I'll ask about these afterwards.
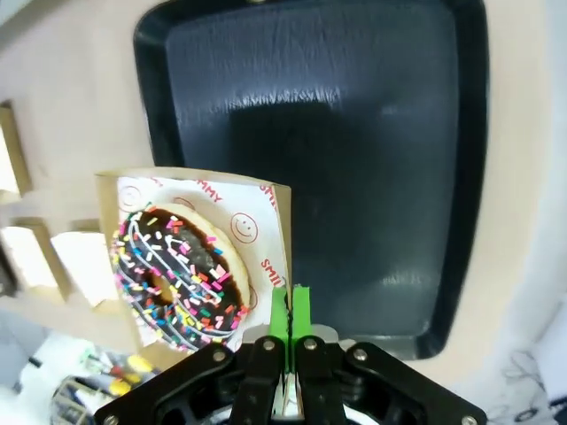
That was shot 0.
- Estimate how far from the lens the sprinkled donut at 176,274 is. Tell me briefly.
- The sprinkled donut at 176,274 sits about 0.151 metres away.
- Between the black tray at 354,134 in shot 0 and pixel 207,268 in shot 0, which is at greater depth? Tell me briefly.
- My answer is the black tray at 354,134 in shot 0.
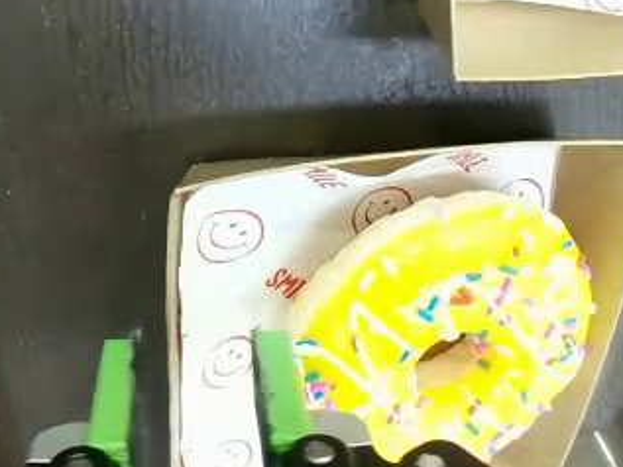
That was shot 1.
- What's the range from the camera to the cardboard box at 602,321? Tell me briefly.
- 0.217 metres.
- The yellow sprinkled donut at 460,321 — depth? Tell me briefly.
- About 0.192 metres from the camera.
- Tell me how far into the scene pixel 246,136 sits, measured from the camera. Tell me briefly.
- It's about 0.185 metres away.
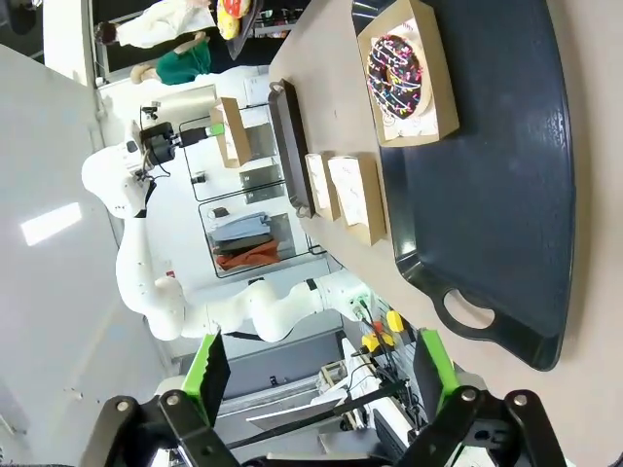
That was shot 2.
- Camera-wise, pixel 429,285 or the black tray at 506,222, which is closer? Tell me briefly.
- The black tray at 506,222 is nearer the lens.
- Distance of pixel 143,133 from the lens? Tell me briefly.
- Around 0.630 metres.
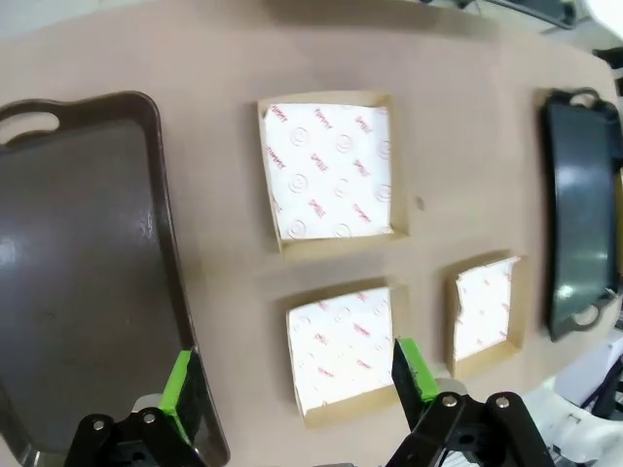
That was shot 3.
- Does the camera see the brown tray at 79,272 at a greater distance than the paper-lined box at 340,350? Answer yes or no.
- No
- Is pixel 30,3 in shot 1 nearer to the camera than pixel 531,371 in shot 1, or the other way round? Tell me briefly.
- Pixel 30,3 in shot 1.
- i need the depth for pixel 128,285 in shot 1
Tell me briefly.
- It's about 0.197 metres away.
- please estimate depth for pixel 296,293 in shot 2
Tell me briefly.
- It's 1.129 metres away.
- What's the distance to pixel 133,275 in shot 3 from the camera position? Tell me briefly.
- I'd say 0.297 metres.
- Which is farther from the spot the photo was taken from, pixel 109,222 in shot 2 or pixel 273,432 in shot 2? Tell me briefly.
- Pixel 109,222 in shot 2 is more distant.
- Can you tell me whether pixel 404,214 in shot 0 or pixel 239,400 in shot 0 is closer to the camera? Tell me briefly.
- It's pixel 239,400 in shot 0.
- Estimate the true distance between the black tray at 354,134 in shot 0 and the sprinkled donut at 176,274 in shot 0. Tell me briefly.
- That's roughly 0.181 metres.
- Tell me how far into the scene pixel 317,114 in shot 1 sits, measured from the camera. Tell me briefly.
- The depth is 0.188 metres.
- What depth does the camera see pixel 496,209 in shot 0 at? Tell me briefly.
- The depth is 0.263 metres.
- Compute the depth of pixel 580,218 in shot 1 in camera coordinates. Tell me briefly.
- Estimated at 0.211 metres.
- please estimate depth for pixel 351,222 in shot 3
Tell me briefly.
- Looks like 0.351 metres.
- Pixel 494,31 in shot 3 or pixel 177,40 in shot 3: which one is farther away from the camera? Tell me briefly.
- The more distant is pixel 494,31 in shot 3.
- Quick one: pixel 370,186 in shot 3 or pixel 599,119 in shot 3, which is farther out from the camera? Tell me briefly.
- My answer is pixel 599,119 in shot 3.
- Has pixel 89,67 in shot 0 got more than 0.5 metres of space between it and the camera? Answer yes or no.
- No
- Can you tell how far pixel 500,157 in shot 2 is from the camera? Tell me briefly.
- Its depth is about 0.268 metres.
